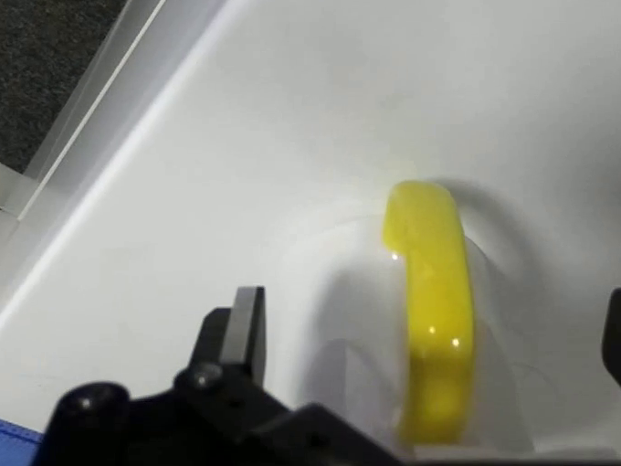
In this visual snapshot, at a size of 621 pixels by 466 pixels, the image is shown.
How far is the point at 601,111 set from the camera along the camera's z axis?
0.603 ft

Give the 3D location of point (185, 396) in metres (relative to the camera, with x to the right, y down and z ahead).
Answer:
(-0.022, 0.029, 0.109)

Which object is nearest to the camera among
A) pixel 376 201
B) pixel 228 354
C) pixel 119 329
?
pixel 228 354

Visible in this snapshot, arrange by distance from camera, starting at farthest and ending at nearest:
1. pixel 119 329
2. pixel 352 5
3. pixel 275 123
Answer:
pixel 119 329 > pixel 275 123 > pixel 352 5

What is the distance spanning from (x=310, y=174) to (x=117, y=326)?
0.375 feet

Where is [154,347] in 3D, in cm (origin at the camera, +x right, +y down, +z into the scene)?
(-6.7, 4.9, 26.9)

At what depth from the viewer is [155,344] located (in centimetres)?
26.7

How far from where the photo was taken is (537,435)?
31.6 centimetres

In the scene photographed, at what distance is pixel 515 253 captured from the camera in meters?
0.226

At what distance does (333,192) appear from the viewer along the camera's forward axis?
206mm

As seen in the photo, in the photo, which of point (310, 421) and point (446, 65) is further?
point (446, 65)

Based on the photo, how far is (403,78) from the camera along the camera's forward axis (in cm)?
17.7

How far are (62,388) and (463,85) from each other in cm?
22.8

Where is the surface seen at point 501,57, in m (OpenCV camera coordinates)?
(0.053, -0.048, 0.172)

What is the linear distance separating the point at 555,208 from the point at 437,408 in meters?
0.101

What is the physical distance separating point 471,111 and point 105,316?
0.539ft

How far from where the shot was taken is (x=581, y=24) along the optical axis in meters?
0.165

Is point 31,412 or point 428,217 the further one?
point 31,412

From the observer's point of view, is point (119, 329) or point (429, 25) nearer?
point (429, 25)

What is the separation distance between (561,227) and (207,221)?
12.2cm

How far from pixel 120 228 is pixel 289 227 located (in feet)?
0.195

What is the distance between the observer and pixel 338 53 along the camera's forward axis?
17.2cm

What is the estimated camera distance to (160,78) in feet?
0.627
